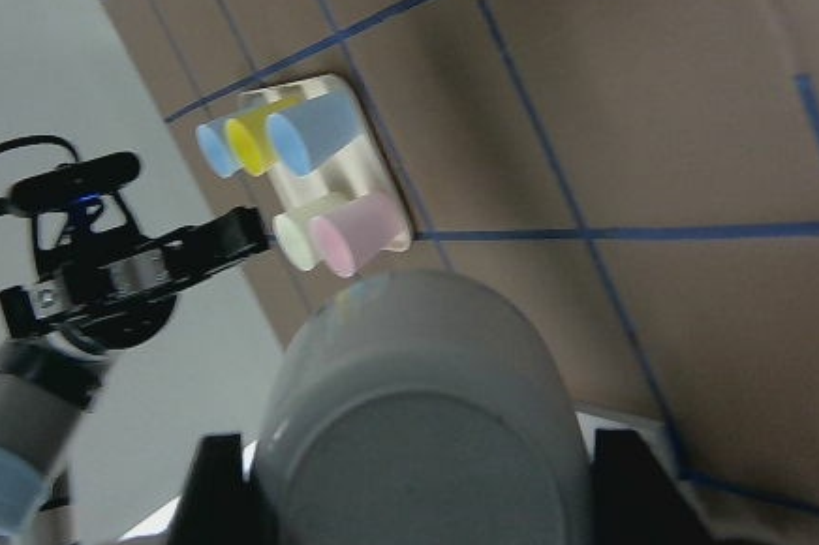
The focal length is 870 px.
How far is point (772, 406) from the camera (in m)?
0.657
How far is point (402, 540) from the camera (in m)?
0.139
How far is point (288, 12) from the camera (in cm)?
97.8
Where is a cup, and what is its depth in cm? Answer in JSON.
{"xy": [352, 233], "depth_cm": 94.6}
